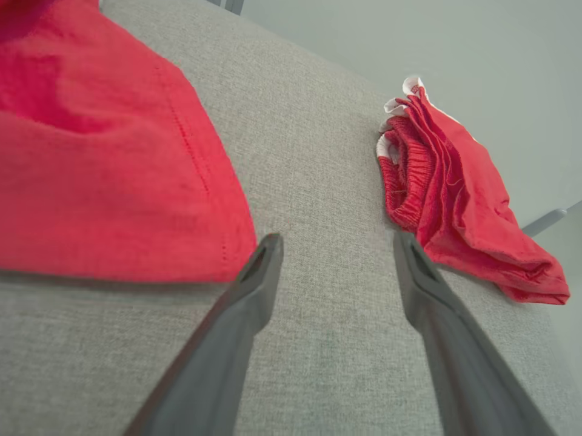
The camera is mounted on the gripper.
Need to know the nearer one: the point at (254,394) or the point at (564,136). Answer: That's the point at (254,394).
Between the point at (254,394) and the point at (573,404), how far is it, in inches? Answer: 9.3 in
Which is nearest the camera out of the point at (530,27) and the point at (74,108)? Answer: The point at (74,108) is the nearer one.
